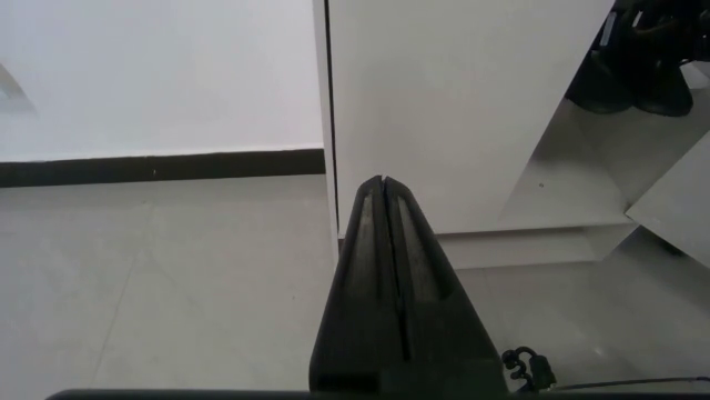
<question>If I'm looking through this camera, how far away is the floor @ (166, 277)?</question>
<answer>Roughly 22.0 inches</answer>
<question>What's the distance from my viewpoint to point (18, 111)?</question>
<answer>Roughly 21.6 inches</answer>
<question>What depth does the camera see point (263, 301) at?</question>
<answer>Roughly 21.2 inches</answer>
